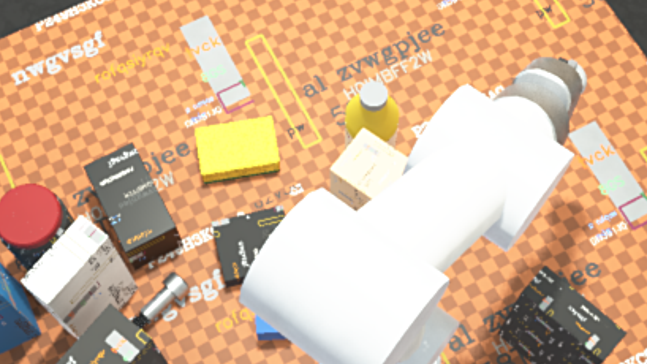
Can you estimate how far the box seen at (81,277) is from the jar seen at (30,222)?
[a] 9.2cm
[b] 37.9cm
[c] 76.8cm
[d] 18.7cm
[a]
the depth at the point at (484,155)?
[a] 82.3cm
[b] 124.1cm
[a]
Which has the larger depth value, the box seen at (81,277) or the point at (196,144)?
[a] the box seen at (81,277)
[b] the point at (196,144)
[b]
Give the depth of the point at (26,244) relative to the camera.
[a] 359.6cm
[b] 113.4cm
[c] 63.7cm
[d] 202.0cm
[b]
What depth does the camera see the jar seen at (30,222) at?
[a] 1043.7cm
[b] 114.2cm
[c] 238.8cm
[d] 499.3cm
[b]
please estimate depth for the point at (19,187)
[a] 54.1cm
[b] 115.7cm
[b]
